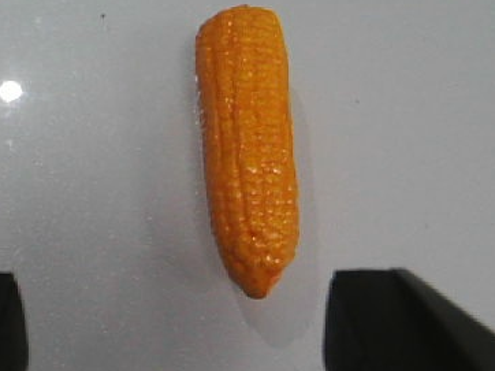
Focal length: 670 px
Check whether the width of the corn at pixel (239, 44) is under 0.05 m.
Yes.
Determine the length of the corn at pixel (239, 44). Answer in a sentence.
The real-world length of the corn at pixel (239, 44) comes to approximately 133 mm.
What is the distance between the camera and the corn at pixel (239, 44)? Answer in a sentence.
The estimated depth of the corn at pixel (239, 44) from the camera is 306 mm.
